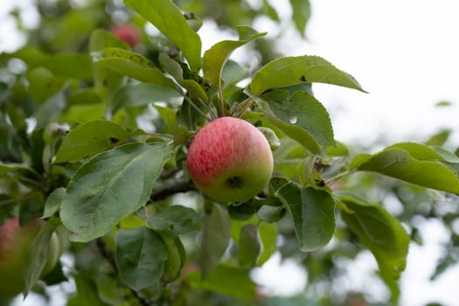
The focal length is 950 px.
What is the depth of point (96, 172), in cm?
71.5
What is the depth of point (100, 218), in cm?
68.4
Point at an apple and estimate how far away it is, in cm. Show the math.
Position in the image: (230, 160)
Endpoints: (196, 134), (264, 187)
Apparent size = sqrt((264 - 196)**2 + (187 - 134)**2) = 86 px
Actual size ~ 6.6 cm
Depth = focal length * actual size / apparent size = 950 * 6.6 / 86 = 72.9 cm
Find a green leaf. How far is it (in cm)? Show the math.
Position in the image: (300, 73)
Endpoints: (253, 75), (351, 76)
Apparent size = sqrt((351 - 253)**2 + (76 - 75)**2) = 98 px
Actual size ~ 7.6 cm
Depth = focal length * actual size / apparent size = 950 * 7.6 / 98 = 73.7 cm
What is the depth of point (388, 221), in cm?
82.7
